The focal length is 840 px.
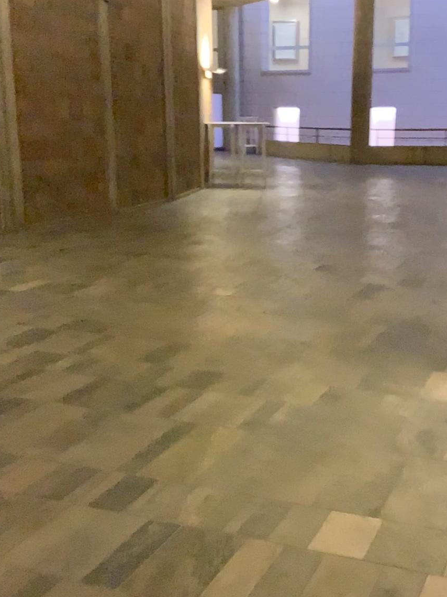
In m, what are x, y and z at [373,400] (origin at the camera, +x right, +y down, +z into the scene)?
(0.75, 0.51, 4.12)

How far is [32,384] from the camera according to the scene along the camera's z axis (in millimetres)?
4415

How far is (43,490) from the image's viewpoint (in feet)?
10.7

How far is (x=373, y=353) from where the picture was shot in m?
4.78

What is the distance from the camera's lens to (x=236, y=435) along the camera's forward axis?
377cm

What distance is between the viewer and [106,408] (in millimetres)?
4106

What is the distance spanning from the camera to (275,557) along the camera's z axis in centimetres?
275

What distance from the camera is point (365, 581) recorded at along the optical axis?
8.47ft

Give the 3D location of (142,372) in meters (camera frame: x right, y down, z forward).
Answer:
(-0.44, 0.41, 4.57)

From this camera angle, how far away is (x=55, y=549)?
2.83m

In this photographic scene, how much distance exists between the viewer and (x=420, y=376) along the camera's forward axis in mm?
4410
